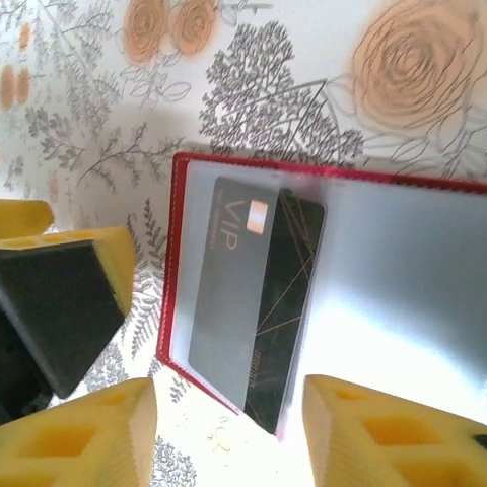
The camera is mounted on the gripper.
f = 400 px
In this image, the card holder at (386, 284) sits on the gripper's right.
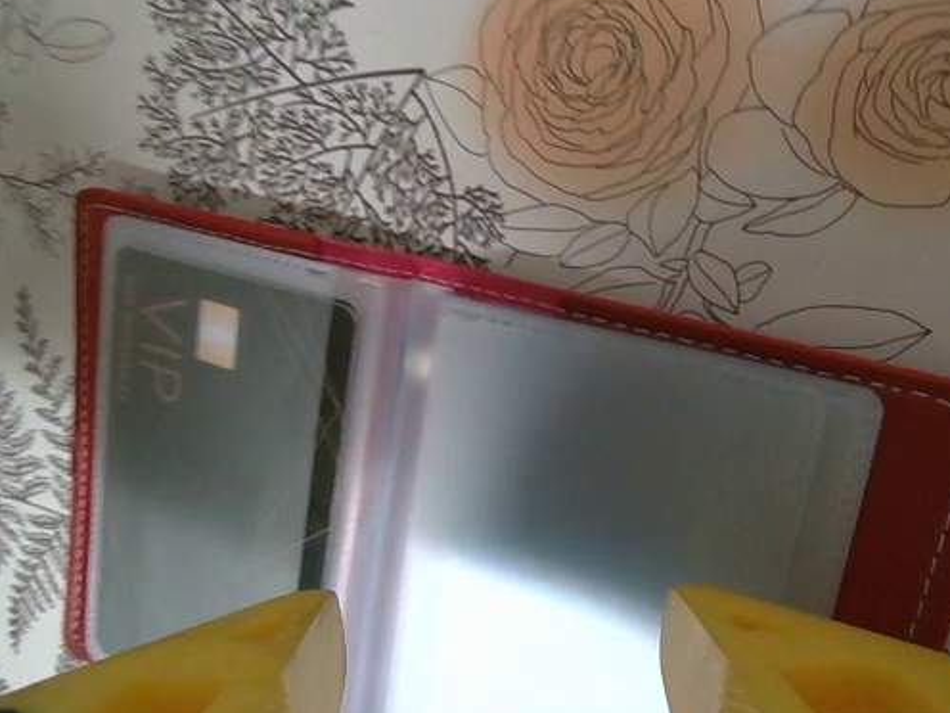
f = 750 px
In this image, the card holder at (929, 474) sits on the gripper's right.
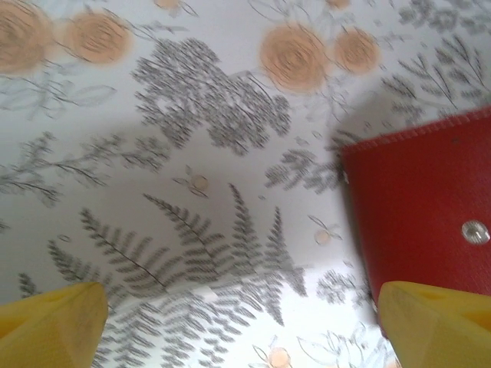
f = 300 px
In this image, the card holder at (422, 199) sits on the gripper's right.
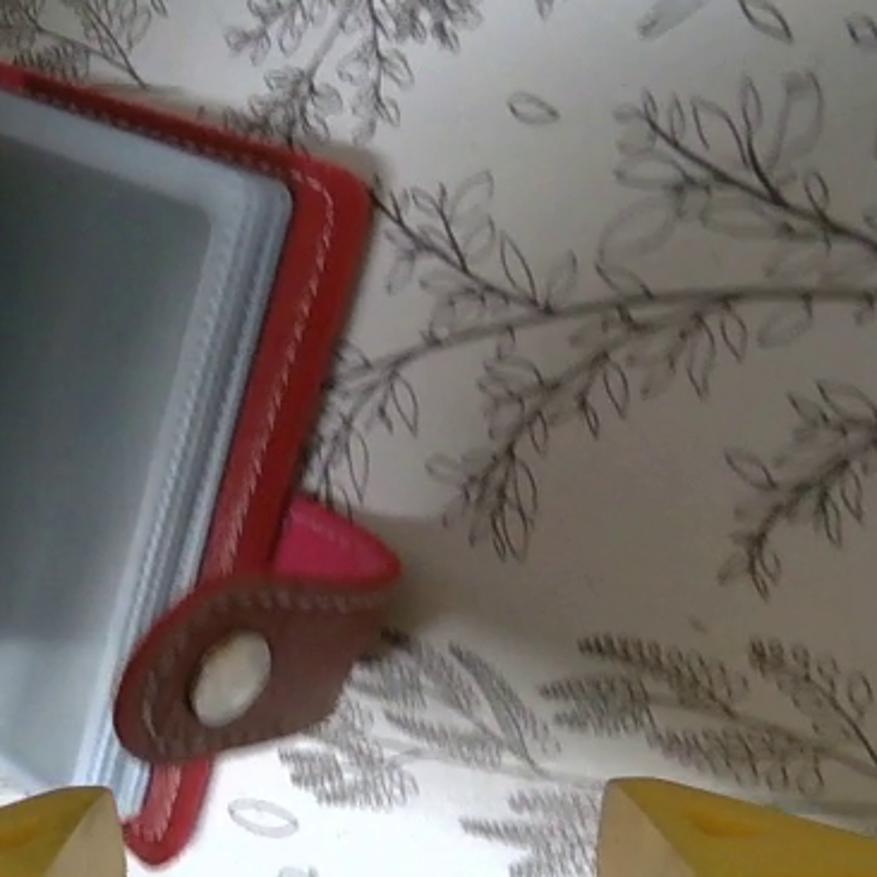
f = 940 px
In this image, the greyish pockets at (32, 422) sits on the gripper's left.
